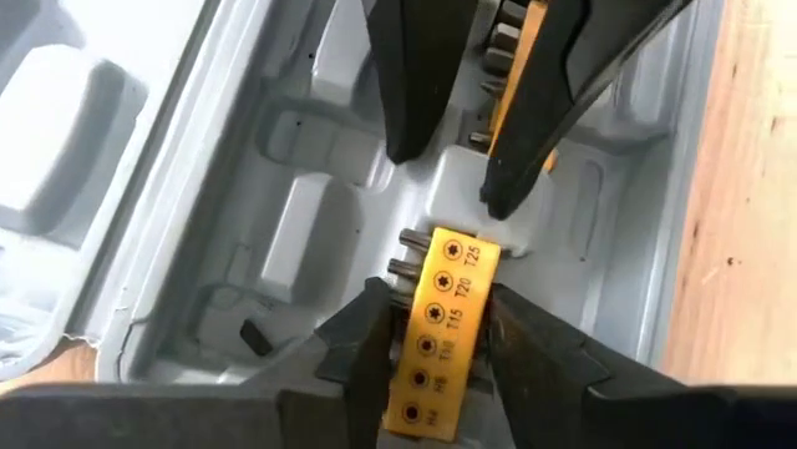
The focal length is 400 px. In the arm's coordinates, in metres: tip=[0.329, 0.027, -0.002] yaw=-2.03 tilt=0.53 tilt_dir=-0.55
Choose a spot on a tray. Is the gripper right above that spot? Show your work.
Tray: pixel (311, 213)
Where the gripper would land: (438, 299)
Gap right in the picture ≈ -0.035 m
Gap up in the picture ≈ 0.024 m
Picture right, in the arm's axes = (cos(yaw), sin(yaw)) = (cos(-2.03), sin(-2.03)) = (-0.443, -0.896)
Picture up, in the arm's axes = (-sin(yaw), cos(yaw)) = (0.896, -0.443)
Move = gap right × picture right + gap up × picture up = -0.035 × (-0.443, -0.896) + 0.024 × (0.896, -0.443) = (0.037, 0.021) m
New position = tip + move = (0.329, 0.027) + (0.037, 0.021) = (0.366, 0.048) m
Length of the move = √(0.037² + 0.021²) = 0.043 m
Lined up (within 0.02 m)? 0.043 ≥ 0.02, so no
